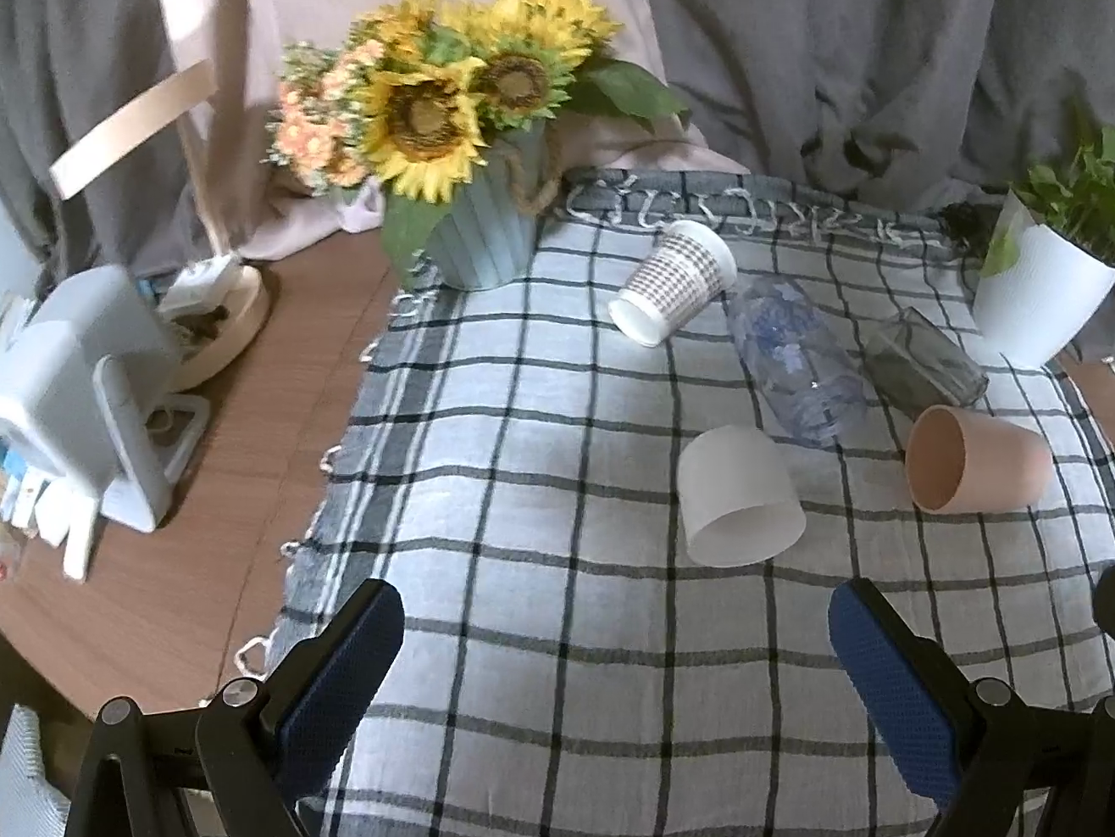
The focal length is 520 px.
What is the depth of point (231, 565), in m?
0.301
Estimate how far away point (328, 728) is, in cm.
6.9
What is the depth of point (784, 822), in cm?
21.3
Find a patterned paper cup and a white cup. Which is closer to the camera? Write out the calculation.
Patterned paper cup: at (690, 266), depth ≈ 39.1 cm
White cup: at (737, 493), depth ≈ 26.5 cm
Compare the depths: 26.5 < 39.1
Closer to the camera: white cup
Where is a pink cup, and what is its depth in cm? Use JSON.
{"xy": [967, 461], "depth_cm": 27.3}
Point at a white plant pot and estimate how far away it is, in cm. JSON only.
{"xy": [1029, 309], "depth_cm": 37.4}
